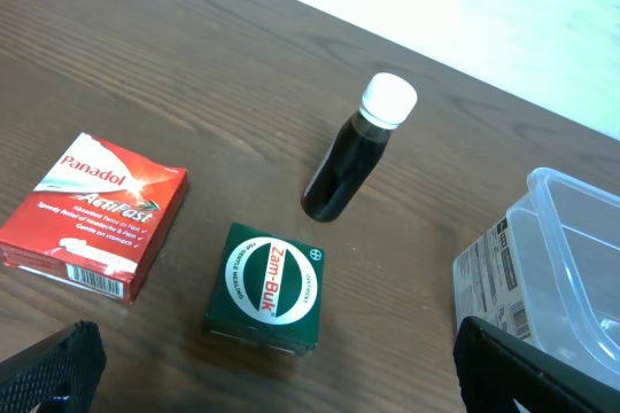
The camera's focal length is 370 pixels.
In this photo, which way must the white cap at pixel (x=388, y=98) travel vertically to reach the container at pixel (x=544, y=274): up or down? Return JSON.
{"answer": "down"}
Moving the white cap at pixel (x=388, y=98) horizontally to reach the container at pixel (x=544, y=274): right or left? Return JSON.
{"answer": "right"}
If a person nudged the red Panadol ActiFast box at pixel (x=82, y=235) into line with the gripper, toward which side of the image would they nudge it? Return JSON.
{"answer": "right"}
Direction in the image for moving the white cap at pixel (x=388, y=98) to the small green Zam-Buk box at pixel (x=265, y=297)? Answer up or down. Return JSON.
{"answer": "down"}
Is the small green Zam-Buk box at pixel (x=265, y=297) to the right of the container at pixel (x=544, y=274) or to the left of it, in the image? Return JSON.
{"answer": "left"}
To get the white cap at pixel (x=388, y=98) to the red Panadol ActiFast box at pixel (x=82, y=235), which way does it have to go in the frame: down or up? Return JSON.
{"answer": "down"}
